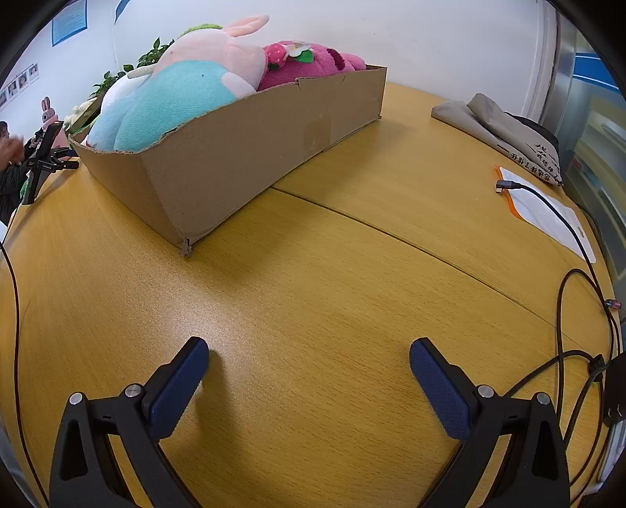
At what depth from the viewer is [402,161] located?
228mm

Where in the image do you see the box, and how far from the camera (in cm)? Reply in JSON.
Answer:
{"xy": [235, 149], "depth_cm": 13.4}

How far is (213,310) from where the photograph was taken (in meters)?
0.128

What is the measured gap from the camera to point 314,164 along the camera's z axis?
0.217 m

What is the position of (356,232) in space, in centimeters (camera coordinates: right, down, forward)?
(3.1, -2.6, 16.2)

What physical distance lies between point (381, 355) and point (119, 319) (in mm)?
164

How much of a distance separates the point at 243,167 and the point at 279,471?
0.590 feet

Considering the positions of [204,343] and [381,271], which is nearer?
[204,343]

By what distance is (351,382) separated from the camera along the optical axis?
0.105 metres

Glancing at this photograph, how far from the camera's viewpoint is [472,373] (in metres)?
0.102

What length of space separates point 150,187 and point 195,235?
0.049 m

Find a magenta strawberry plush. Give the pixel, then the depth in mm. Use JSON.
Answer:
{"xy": [309, 63], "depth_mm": 182}

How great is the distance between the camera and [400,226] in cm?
16.6

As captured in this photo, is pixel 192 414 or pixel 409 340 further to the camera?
pixel 409 340

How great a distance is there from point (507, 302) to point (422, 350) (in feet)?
0.315

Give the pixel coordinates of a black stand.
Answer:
(43,156)

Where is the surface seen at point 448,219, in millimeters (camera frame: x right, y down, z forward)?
(115, -42, 174)

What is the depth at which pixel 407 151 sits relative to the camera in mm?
246

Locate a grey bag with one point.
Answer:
(505, 133)

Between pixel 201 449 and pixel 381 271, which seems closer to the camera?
pixel 201 449

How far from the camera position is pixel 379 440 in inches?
3.42
